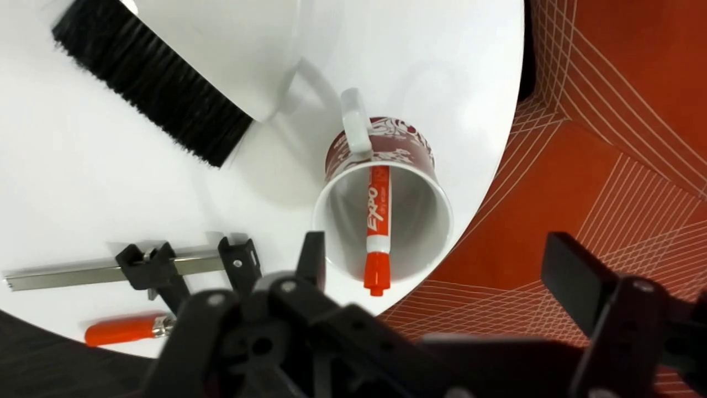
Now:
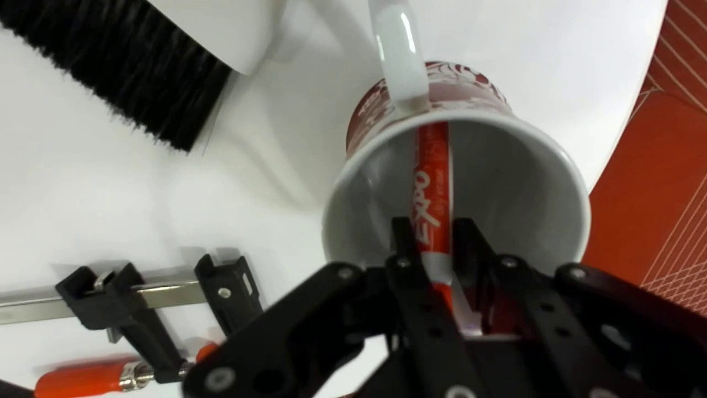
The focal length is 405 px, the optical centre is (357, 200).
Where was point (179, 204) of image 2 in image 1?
[208, 201]
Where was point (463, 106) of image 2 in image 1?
[389, 156]
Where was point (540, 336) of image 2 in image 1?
on the gripper
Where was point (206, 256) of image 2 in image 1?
[225, 238]
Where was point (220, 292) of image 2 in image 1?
[234, 262]
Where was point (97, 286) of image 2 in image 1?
[145, 258]
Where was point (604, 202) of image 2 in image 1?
[533, 207]
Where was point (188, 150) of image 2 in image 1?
[219, 166]
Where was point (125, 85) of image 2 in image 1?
[185, 126]
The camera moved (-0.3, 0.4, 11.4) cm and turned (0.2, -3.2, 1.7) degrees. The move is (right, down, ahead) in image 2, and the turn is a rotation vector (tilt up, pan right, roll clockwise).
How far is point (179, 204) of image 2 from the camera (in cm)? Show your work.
Same point in image 1: (208, 201)
Lens distortion: small
With the camera's turn undone = (208, 201) rotated by (-0.2, 3.2, -1.7) degrees = (233, 206)
Parallax in x = 233 - 179 = 54 px
Pixels from centre = 233 - 357 = -124 px
Depth = (focal length * move right - pixels from centre * move ahead) / parallax = (405 * (-0.3) - (-124) * 11.4) / 54 = (-121.5 - (-1413.6)) / 54 = 1292.1 / 54 = 23.9 cm
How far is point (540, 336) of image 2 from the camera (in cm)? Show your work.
Same point in image 1: it moves with the camera, so can't triangulate
Estimated depth: about 8.7 cm
